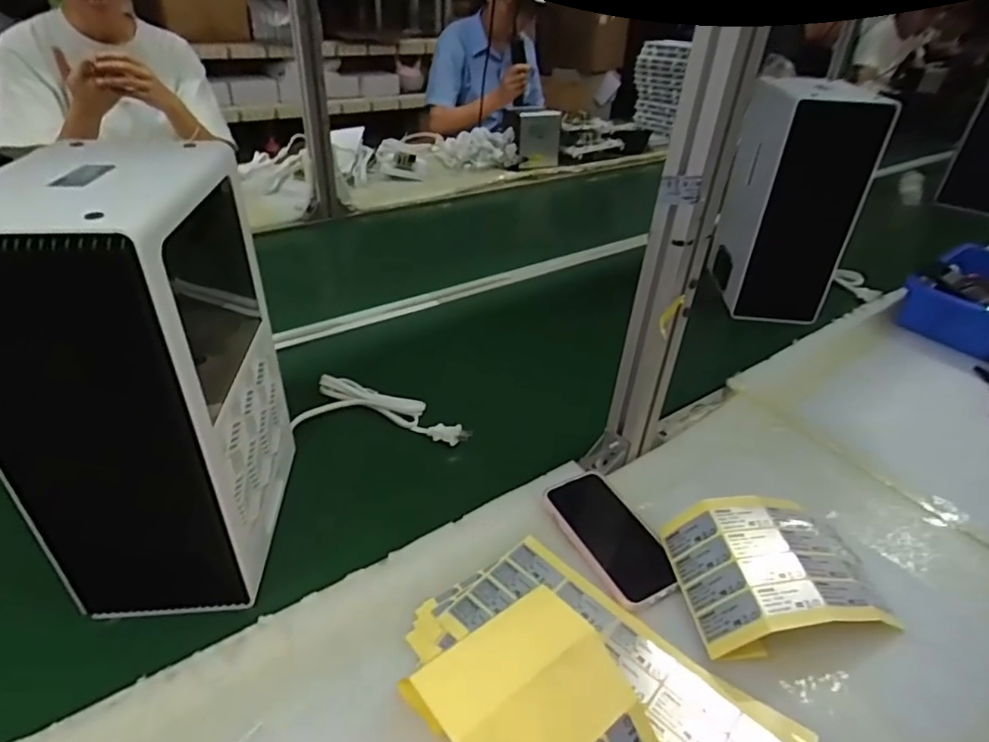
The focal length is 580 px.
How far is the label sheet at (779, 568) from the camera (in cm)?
52.5
